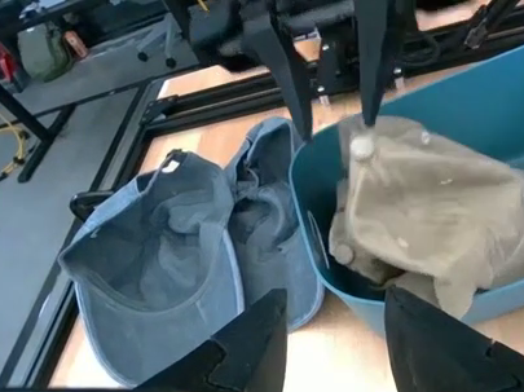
Question: If you pull the grey hat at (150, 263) toward the centre of the photo, on which side of it are you, left or right?
Answer: right

Question: If a tool sits on the right side of the grey hat in the camera's view and pushes it sideways, will the grey hat move away from the gripper?
Answer: yes

